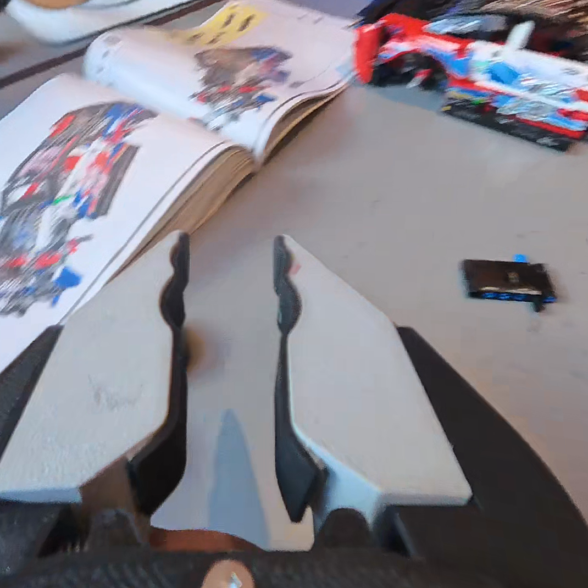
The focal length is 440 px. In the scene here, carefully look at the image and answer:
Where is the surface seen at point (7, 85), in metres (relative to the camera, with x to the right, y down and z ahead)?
(-0.283, -0.207, 0.394)

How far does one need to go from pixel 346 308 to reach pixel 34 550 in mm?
72

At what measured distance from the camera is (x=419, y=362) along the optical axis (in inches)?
3.56

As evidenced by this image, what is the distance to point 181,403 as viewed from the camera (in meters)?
0.079

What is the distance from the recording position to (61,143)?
29.4 cm

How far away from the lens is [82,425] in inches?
2.73

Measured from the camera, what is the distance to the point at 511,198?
1.060 feet

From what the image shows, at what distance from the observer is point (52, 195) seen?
270 millimetres

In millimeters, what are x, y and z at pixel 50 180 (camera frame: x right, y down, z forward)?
(-165, -77, 276)

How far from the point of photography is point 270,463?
0.208m

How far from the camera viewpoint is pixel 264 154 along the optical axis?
322 mm

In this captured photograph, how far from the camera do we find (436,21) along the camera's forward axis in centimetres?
35.8

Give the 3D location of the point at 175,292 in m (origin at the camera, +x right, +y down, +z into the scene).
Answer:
(-0.029, -0.001, 0.103)
